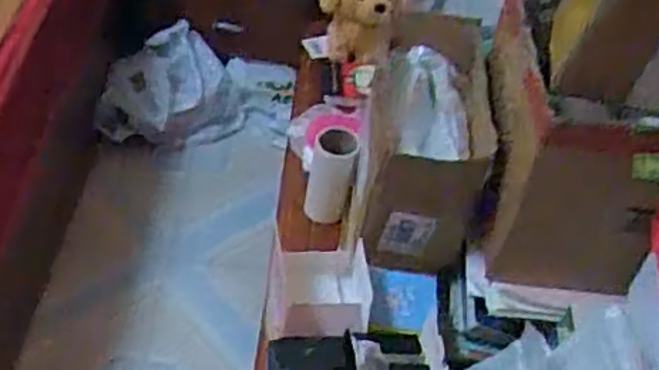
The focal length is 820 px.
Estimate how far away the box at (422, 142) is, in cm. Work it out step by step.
Edges: (449, 14), (409, 272)
Actual size ≈ 24.0 cm
Size in the image = √((449 − 409)² + (272 − 14)²) = 261 px
Distance from the camera = focal length × actual size ÷ size in the image = 820 × 24.0 ÷ 261 = 75.4 cm
